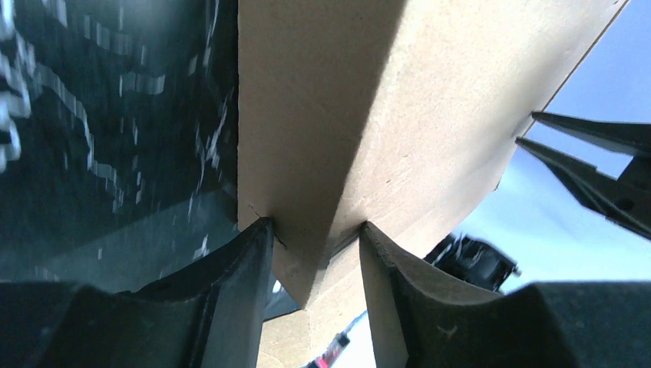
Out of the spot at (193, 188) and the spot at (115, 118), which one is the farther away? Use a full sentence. Depth comparison of the spot at (193, 188) and the spot at (115, 118): the farther is the spot at (193, 188).
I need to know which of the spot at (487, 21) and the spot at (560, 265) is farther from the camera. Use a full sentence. Of the spot at (487, 21) and the spot at (560, 265), the one sitting further away is the spot at (560, 265).
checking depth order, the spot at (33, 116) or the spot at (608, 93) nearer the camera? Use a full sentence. Between the spot at (33, 116) and the spot at (608, 93), the lens is nearest to the spot at (33, 116).
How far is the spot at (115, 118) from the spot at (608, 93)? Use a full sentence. Measured point to point, the spot at (115, 118) and the spot at (608, 93) are 63.8cm apart.
